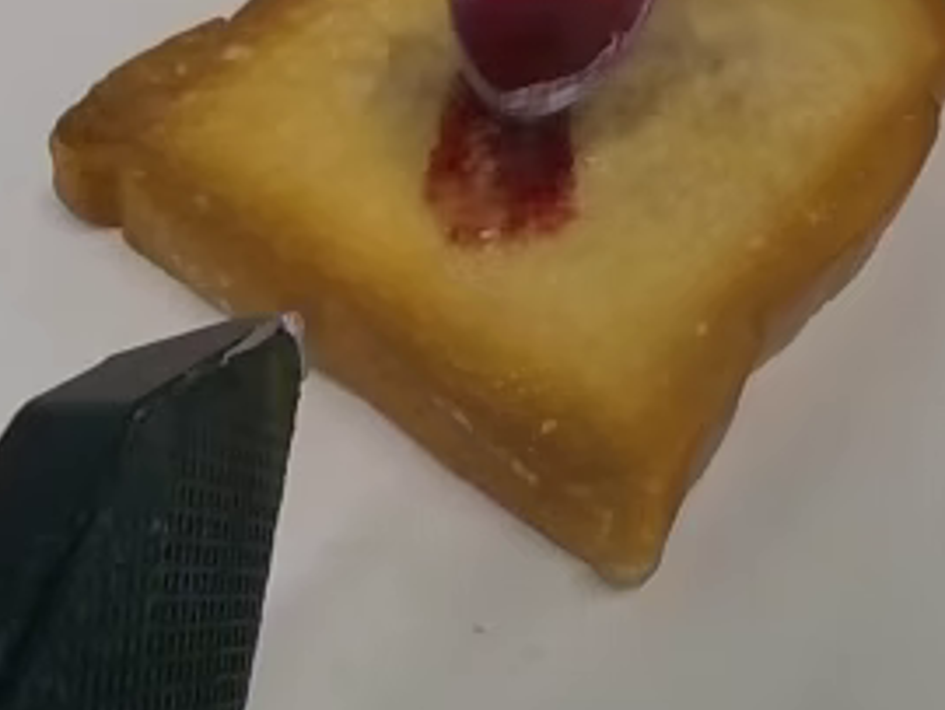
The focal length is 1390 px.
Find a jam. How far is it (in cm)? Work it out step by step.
Location: (502, 176)
Opposite edges: (428, 164), (572, 164)
Apparent size = 572 - 428 = 144 px
Physical size ≈ 2.2 cm
Depth = focal length · physical size / apparent size = 1390 · 2.2 / 144 = 21.2 cm
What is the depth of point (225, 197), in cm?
20.3
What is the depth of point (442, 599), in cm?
18.8
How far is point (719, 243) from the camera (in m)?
0.21
